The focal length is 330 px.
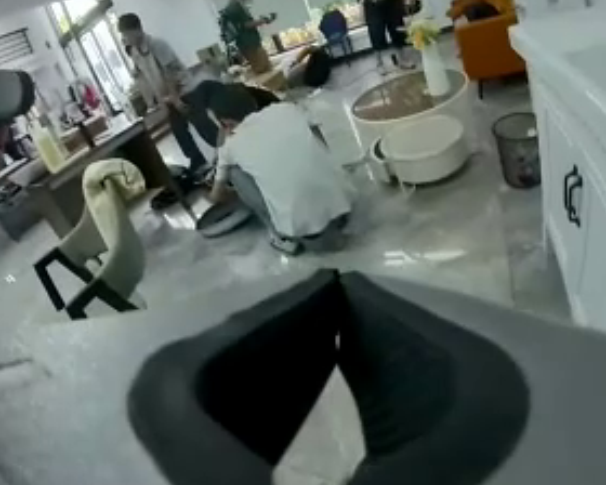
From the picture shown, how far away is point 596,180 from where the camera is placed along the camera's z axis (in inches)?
16.56

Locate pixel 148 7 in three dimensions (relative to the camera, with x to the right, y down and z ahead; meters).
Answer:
(-3.277, -4.358, 5.085)

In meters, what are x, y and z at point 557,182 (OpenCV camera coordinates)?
(0.645, -0.103, 0.706)

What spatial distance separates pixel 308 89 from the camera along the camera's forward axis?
399.1cm

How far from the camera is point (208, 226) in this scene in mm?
2105

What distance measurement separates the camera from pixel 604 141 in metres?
0.298

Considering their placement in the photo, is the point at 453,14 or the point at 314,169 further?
the point at 453,14

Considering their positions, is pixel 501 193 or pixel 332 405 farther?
pixel 501 193

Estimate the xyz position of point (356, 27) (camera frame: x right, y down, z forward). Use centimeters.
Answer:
(79.2, -318.1, 415.0)

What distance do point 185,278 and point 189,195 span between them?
109.1 centimetres

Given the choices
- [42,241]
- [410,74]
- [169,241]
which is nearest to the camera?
[410,74]

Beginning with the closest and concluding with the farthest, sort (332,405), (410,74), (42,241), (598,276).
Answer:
(598,276) < (332,405) < (410,74) < (42,241)

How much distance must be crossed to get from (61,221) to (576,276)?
254.7cm

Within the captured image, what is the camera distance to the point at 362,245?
1.542m

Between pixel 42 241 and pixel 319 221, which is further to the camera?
pixel 42 241

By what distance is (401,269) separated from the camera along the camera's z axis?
4.440ft

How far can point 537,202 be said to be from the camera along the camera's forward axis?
1.214 meters

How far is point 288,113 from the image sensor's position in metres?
1.399

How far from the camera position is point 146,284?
2.035 metres

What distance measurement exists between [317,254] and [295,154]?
1.699 feet

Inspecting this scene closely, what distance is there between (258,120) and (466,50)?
5.136 ft

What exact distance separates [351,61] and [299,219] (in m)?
3.959

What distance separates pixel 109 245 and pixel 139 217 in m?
2.137
